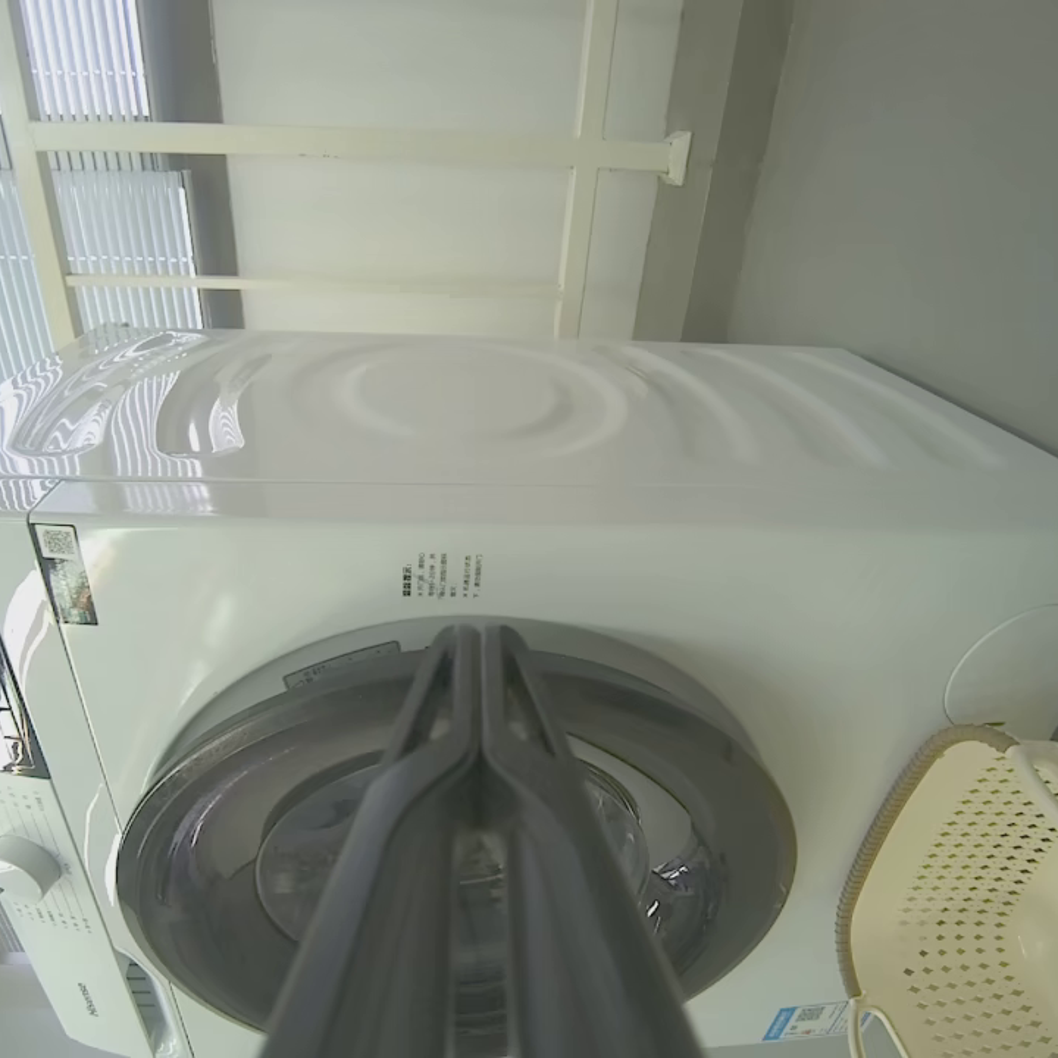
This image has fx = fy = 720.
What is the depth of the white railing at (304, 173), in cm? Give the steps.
Actual span: about 100.4 cm
Opposite edges: (15, 173), (684, 173)
Span in pixels = 684 - 15 = 669 px
Depth = focal length * actual span / span in pixels = 720 * 100.4 / 669 = 108.1 cm
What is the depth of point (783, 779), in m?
0.507
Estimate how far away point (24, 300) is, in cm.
127.0
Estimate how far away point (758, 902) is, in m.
0.502
